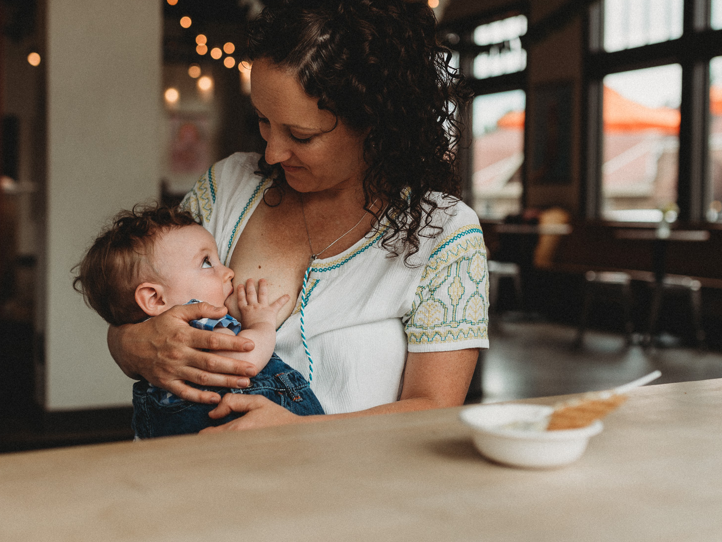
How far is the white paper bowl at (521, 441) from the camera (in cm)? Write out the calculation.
Opposite edges: (460, 420), (602, 429)
Actual size ~ 14.9 cm
Apparent size = sqrt((602 - 460)**2 + (429 - 420)**2) = 142 px
Focal length ~ 820 px
Depth = focal length * actual size / apparent size = 820 * 14.9 / 142 = 86.0 cm
